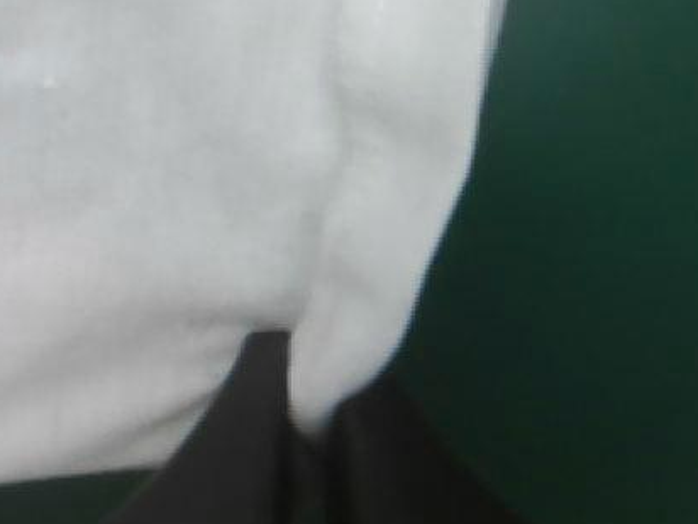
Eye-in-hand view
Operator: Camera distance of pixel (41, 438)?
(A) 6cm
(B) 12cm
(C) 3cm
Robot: (B)
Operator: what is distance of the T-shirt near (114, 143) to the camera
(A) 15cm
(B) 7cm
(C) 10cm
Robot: (C)
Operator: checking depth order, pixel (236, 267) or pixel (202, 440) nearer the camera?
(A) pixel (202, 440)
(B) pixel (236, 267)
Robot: (A)
